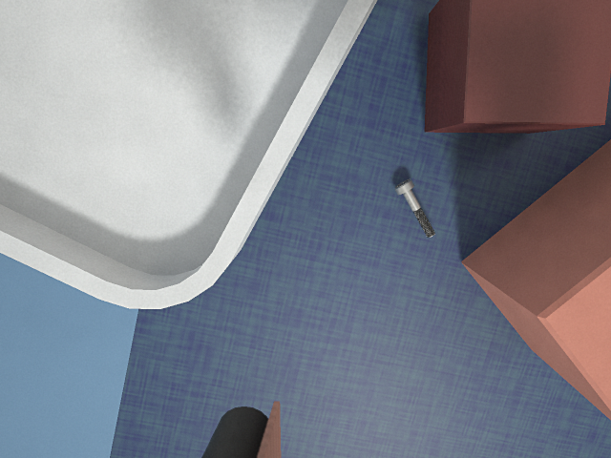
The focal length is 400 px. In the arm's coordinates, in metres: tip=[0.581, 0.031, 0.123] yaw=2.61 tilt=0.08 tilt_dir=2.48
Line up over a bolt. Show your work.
Bolt: pixel (414, 206)
Spot straight below the gripper: (381, 295)
Gap right in the image: about 0.011 m
Gap up in the image: about 0.038 m
Image right, in the arm's axes = (cos(yaw), sin(yaw)) = (cos(2.61), sin(2.61)) = (-0.862, 0.507)
Image up, in the arm's axes = (-sin(yaw), cos(yaw)) = (-0.507, -0.862)
Move = gap right * image right + gap up * image up = 0.011 * (-0.862, 0.507) + 0.038 * (-0.507, -0.862) = (-0.029, -0.027) m
Target = tip + move = (0.581, 0.031) + (-0.029, -0.027) = (0.552, 0.004) m
Distance to move = sqrt((-0.029)^2 + (-0.027)^2) = 0.040 m
Lined up before the move (within 0.02 m)? 0.040 >= 0.02, so no
